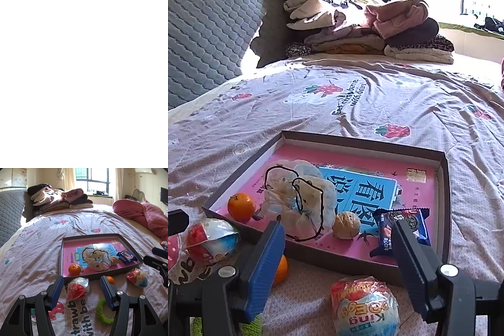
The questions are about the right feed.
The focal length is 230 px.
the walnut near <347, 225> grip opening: 3.1 cm
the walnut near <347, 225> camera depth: 24.7 cm
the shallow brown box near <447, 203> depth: 26.9 cm
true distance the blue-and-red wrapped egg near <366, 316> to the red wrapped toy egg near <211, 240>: 16.9 cm
